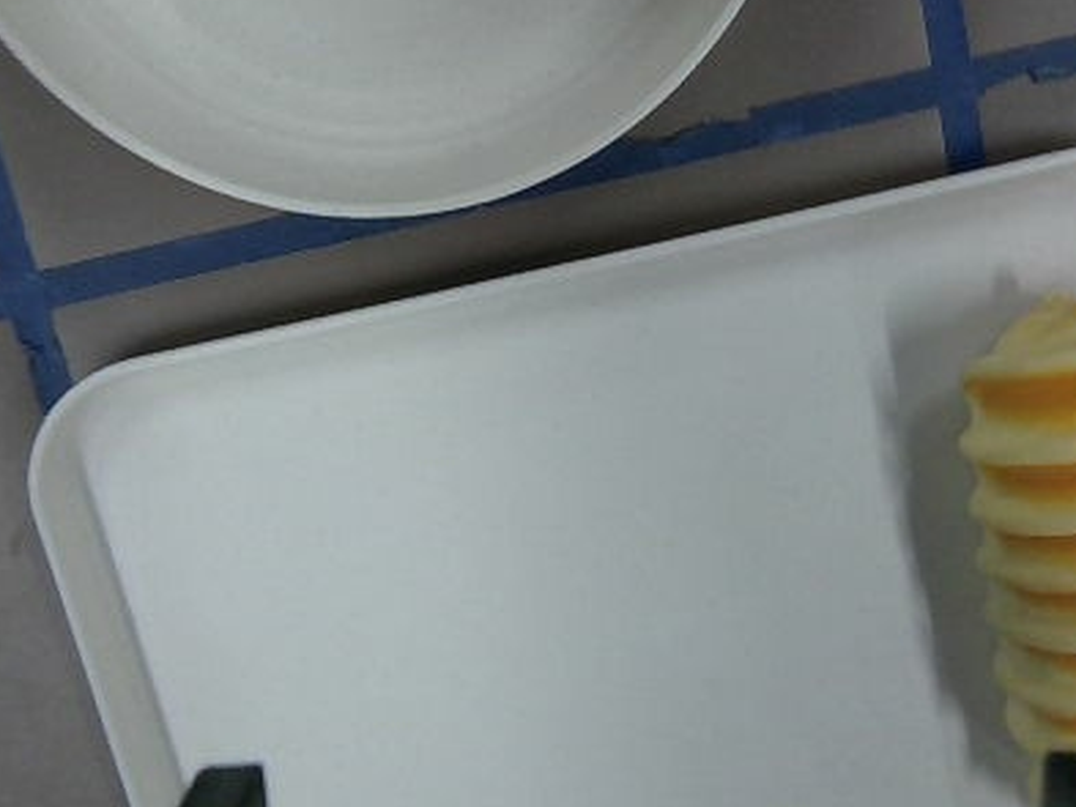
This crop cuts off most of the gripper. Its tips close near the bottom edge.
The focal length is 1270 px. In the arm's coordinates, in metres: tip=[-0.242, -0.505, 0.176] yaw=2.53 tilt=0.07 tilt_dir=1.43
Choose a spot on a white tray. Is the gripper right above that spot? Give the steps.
White tray: pixel (568, 581)
Where the gripper would land: (577, 429)
Gap right in the image ≈ -0.003 m
Gap up in the image ≈ -0.043 m
Image right, in the arm's axes = (cos(yaw), sin(yaw)) = (cos(2.53), sin(2.53)) = (-0.819, 0.574)
Image up, in the arm's axes = (-sin(yaw), cos(yaw)) = (-0.574, -0.819)
Move = gap right · image right + gap up · image up = -0.003 · (-0.819, 0.574) + (-0.043) · (-0.574, -0.819) = (0.027, 0.033) m
Target = tip + move = (-0.242, -0.505) + (0.027, 0.033) = (-0.215, -0.472) m
Length of the move = √(0.027² + 0.033²) = 0.043 m
Lined up (within 0.02 m)? 0.043 ≥ 0.02, so no
